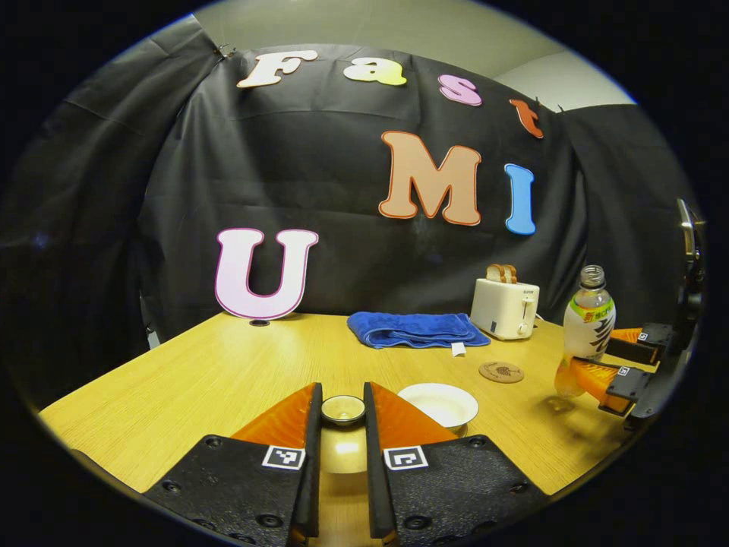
| viewer distance to pixel (427,387) | 24 centimeters. |
| farther target (pixel (257,363), pixel (512,426)) | Pixel (257,363). |
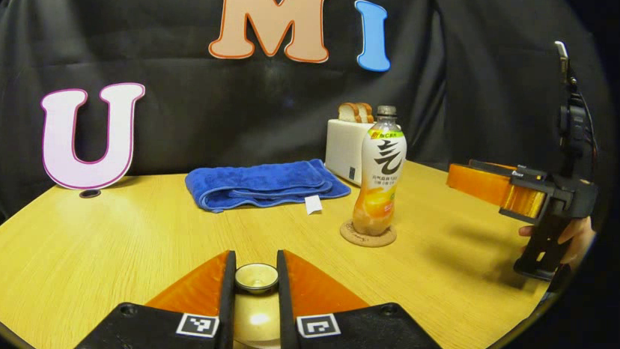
| viewer distance to pixel (418,185) | 59 centimeters. |
| farther target (pixel (189,252), pixel (165,322)) | Pixel (189,252). |
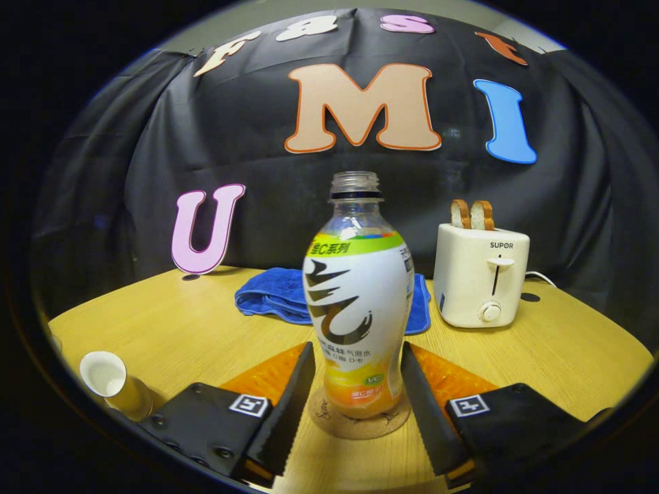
| viewer distance to pixel (442,213) | 44 centimeters. |
| farther target (pixel (324,212), pixel (493,368)) | Pixel (324,212). |
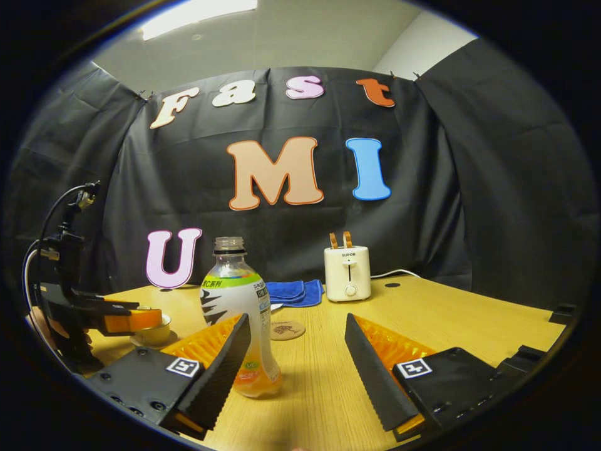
| viewer distance to pixel (444,224) | 64 centimeters. |
| farther target (pixel (433,221), pixel (347,259)) | Pixel (433,221). |
